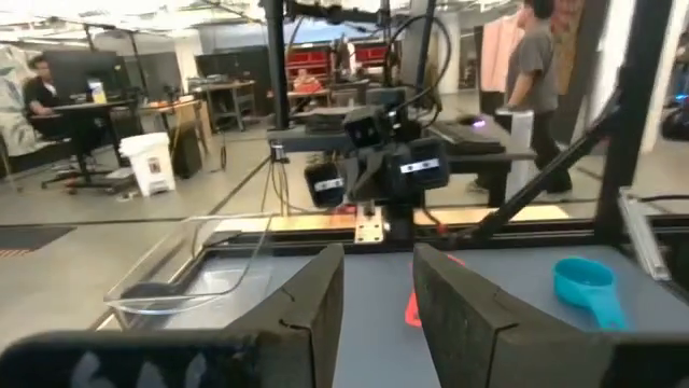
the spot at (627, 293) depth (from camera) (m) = 0.482
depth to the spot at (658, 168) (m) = 3.236
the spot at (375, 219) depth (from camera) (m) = 0.713
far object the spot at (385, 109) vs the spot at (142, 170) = spot at (142, 170)
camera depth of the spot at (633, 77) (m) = 0.516
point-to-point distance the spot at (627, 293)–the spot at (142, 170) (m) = 4.072
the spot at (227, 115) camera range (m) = 5.408
